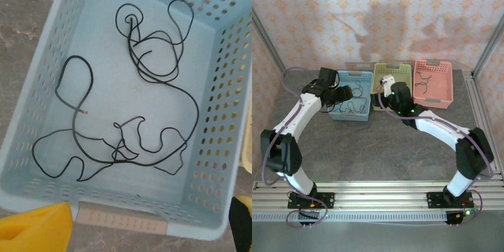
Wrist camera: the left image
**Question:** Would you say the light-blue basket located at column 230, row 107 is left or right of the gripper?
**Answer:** right

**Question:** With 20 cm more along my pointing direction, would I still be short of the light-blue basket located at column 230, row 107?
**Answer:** no

